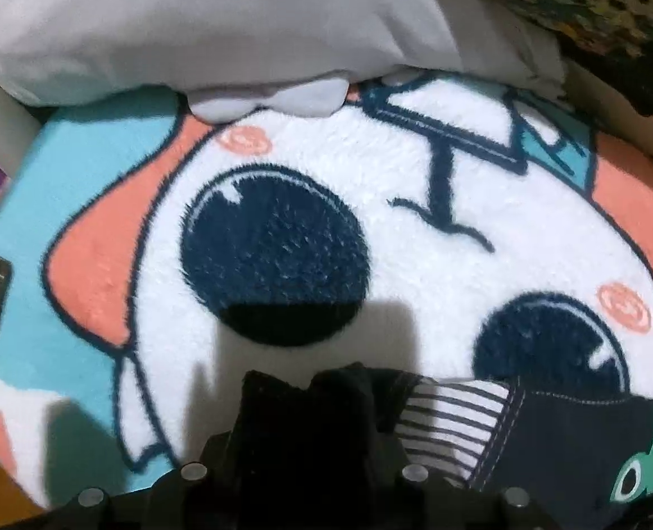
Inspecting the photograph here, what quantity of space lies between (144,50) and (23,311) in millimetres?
183

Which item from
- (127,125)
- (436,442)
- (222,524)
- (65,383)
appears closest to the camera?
(222,524)

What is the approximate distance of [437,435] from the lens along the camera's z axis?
0.423 feet

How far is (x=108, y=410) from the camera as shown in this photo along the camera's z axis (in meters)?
0.142

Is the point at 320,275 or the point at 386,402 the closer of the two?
the point at 386,402

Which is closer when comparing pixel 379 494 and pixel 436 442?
pixel 379 494

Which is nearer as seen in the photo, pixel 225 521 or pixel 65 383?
pixel 225 521

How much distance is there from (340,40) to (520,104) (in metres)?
0.118

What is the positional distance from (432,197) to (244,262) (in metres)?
0.098

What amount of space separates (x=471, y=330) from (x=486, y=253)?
0.126ft

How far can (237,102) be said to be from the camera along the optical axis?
0.188 metres

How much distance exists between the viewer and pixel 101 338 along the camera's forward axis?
0.154m

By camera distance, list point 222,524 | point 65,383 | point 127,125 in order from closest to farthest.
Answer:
point 222,524 < point 65,383 < point 127,125

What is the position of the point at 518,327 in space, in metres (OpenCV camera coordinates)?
(0.091, 0.026, 0.142)

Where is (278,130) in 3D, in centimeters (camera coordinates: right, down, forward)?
(-2.6, -7.9, 18.8)

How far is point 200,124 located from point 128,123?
0.065 m

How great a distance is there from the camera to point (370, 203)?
0.550 ft

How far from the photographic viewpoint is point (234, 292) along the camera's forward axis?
15.7 centimetres

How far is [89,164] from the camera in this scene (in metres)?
0.198

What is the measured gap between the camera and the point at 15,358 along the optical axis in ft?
0.513

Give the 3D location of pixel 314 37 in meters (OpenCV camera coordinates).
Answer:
(-0.003, -0.116, 0.147)

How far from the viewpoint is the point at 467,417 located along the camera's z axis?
0.129 meters

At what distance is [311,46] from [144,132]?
0.126 m
